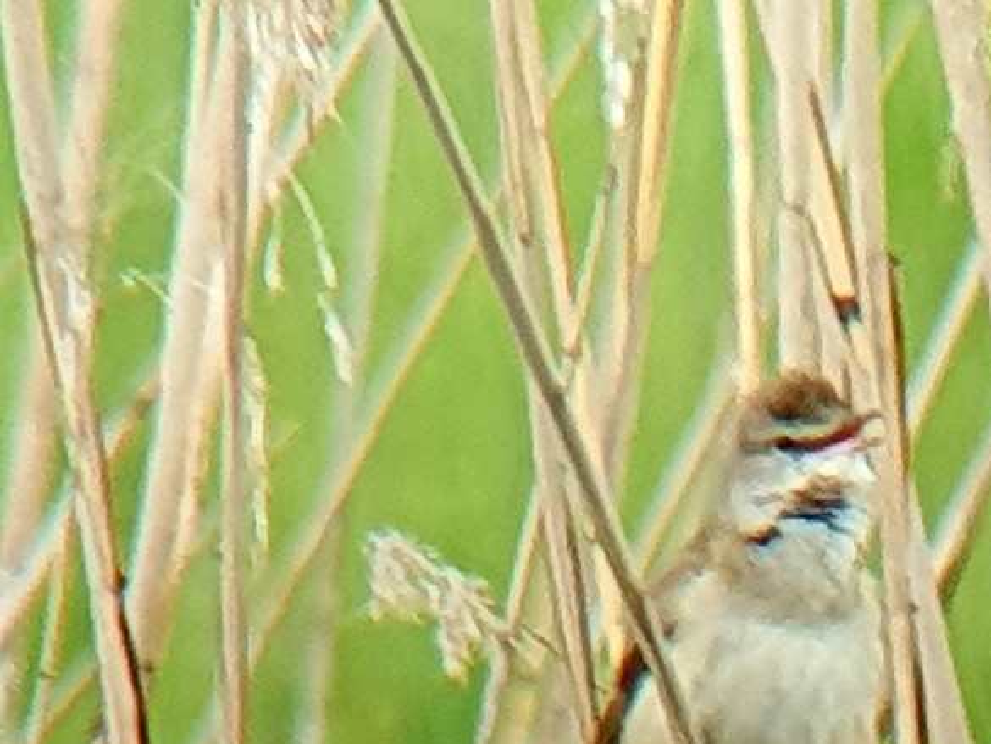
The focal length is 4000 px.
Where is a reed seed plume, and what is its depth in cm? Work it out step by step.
Position in the image: (434, 599)
Opposite edges: (368, 543), (492, 649)
Size in the image = √((492 - 368)² + (649 - 543)²) = 163 px
True size ≈ 3.5 cm
Depth = focal length × true size / size in the image = 4000 × 3.5 / 163 = 85.9 cm
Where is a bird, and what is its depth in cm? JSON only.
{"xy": [732, 682], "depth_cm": 86.6}
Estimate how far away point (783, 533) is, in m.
0.864
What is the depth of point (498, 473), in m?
1.035
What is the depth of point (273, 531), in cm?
101.9
